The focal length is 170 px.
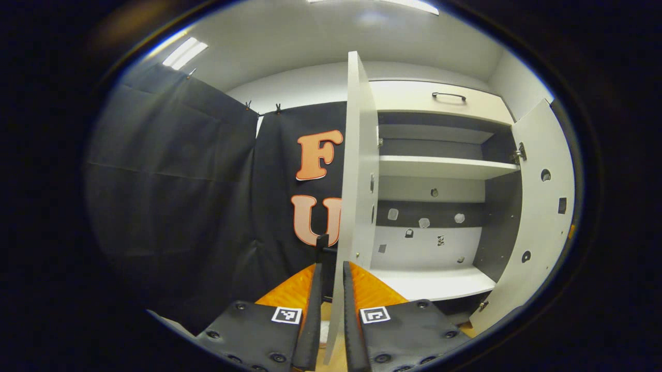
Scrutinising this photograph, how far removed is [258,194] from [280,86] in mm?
1214

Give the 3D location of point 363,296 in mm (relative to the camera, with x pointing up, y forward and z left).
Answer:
(-77, 80, -20)

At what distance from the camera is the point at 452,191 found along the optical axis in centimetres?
58.2

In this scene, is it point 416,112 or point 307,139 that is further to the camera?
point 307,139

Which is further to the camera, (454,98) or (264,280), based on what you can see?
(264,280)

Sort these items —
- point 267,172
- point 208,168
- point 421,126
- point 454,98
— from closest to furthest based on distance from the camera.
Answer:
point 454,98
point 421,126
point 208,168
point 267,172

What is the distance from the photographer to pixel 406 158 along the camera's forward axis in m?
0.401

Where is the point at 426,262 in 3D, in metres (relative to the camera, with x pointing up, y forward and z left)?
(-0.397, 0.597, -0.443)

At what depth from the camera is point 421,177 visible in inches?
24.84

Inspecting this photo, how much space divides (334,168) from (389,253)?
52.7 cm

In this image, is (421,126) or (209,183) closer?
(421,126)

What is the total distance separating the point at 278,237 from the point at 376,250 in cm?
54.9

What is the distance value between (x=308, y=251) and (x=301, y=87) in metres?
1.406

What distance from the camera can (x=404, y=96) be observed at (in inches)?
16.29

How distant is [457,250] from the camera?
0.541 metres

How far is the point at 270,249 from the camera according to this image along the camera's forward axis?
0.899 meters

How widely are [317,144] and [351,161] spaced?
0.680 m

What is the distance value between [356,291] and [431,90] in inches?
24.73

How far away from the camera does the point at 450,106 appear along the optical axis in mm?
356

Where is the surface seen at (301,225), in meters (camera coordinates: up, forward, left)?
(-0.228, 0.847, 0.160)

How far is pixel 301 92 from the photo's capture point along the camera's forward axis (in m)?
1.116

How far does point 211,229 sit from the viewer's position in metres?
0.672

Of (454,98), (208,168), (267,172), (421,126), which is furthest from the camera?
(267,172)
